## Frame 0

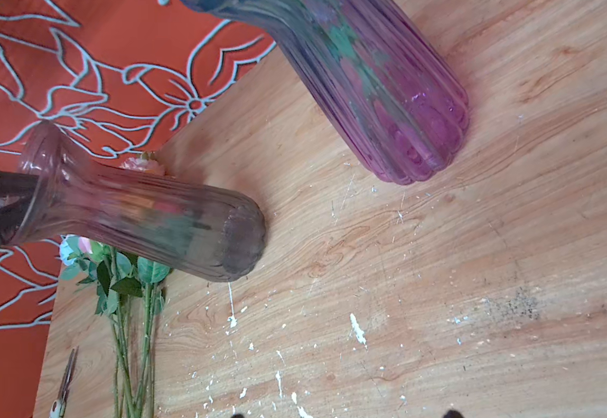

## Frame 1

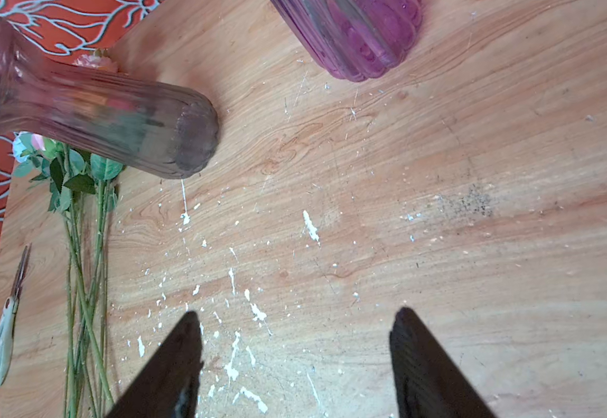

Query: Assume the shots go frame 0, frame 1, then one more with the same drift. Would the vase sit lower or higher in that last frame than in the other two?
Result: Higher.
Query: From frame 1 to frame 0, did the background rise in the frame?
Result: No.
